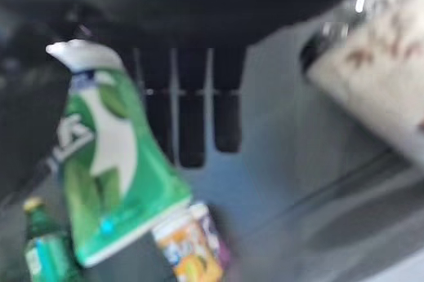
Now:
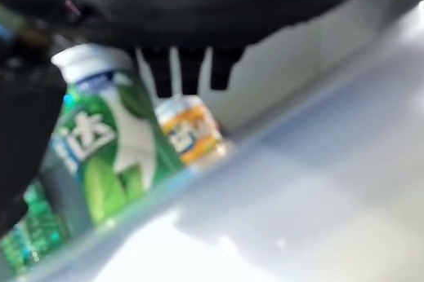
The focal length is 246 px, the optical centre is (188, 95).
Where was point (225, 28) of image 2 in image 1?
on the gripper
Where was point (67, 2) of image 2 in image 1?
on the gripper
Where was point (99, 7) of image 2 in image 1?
on the gripper
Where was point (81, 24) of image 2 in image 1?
on the gripper
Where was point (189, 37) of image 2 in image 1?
on the gripper
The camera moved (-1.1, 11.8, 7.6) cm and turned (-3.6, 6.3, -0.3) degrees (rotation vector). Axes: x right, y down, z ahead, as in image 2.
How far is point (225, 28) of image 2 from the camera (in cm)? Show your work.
Same point in image 1: it moves with the camera, so can't triangulate
Depth ≈ 6.6 cm
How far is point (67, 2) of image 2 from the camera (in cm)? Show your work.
Same point in image 1: it moves with the camera, so can't triangulate
Depth ≈ 6.0 cm
